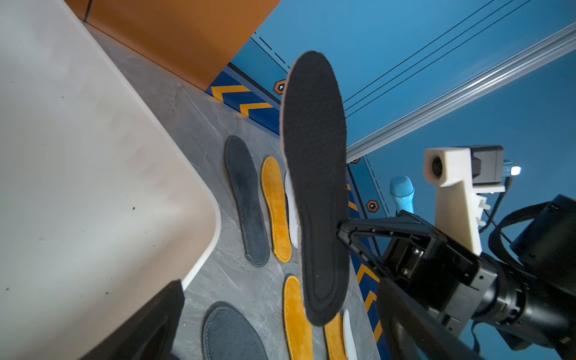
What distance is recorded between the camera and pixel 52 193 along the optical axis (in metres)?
0.197

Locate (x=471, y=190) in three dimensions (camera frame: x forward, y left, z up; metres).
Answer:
(0.172, -0.162, -0.011)

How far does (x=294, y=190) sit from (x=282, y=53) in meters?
0.362

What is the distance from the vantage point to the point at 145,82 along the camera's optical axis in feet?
1.087

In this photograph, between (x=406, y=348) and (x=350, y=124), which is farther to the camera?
(x=350, y=124)

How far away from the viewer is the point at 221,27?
13.98 inches

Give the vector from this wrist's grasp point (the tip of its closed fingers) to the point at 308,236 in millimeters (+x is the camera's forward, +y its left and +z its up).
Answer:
(67, -22, 6)

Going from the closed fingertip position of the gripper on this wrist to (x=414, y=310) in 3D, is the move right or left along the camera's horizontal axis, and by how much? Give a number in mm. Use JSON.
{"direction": "right", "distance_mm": 51}

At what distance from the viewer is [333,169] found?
189 mm

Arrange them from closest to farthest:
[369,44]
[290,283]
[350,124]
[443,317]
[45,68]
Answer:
[443,317] → [45,68] → [290,283] → [369,44] → [350,124]

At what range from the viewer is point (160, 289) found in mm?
207

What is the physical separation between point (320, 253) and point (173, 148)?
200 mm

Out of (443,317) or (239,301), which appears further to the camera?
(239,301)

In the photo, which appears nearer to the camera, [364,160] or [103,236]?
[103,236]

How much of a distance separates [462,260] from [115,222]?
0.341 m

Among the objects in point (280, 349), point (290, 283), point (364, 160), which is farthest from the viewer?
point (364, 160)

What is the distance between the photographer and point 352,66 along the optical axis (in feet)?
1.590

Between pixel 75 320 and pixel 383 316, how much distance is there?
25.4 cm

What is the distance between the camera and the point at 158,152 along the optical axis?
25.0 centimetres

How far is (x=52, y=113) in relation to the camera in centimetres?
22.2

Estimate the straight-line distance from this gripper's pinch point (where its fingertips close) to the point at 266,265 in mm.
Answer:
304

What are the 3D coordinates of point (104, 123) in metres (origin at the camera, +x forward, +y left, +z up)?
(0.249, 0.219, 0.062)

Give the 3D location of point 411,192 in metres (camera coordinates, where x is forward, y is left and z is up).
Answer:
(0.436, -0.280, -0.031)

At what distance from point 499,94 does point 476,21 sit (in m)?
0.271

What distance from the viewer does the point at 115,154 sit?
25.2 centimetres

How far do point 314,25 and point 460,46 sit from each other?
0.395m

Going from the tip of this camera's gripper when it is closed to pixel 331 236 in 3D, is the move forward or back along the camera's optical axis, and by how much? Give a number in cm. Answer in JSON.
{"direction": "forward", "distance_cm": 9.5}
